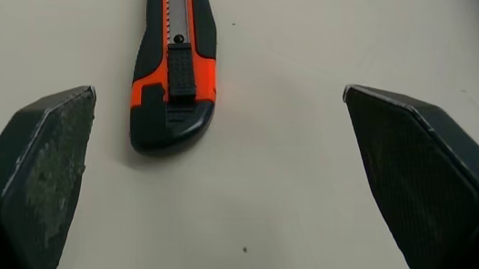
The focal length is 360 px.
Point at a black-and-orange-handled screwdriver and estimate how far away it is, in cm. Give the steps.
Location: (174, 73)
Edges: (144, 34), (216, 40)
Size in pixels = √((216 − 144)² + (40 − 34)²) = 72 px
True size ≈ 3.6 cm
Distance = focal length × true size / size in pixels = 360 × 3.6 / 72 = 18.0 cm
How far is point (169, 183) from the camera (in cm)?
14.9
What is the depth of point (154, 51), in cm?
17.3
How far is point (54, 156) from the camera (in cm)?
7.1
